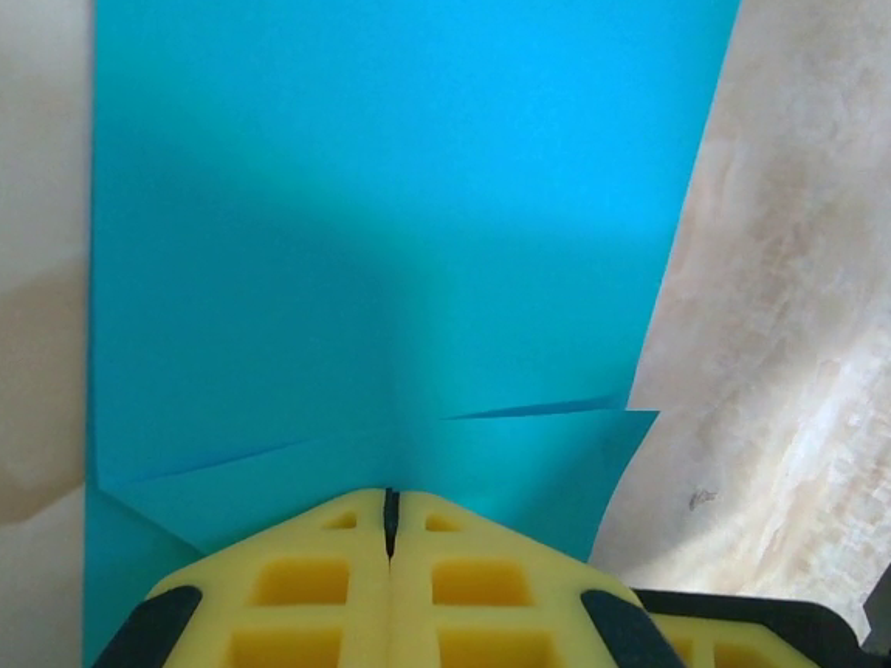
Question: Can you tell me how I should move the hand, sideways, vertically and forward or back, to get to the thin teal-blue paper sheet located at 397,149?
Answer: 0.1 cm right, 5.5 cm up, 0.9 cm forward.

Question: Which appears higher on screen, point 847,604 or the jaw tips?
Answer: The jaw tips.

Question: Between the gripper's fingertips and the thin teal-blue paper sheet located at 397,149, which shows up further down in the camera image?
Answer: The gripper's fingertips.

